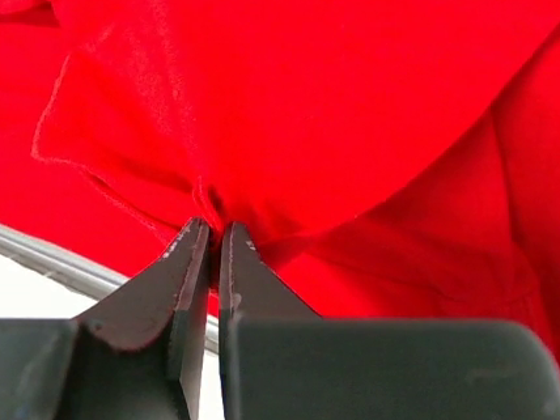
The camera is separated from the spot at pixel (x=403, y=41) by seven inches.
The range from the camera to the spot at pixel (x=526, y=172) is seven inches.
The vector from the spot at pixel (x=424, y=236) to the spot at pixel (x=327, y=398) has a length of seven inches.
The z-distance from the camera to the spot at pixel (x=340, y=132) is eight inches.
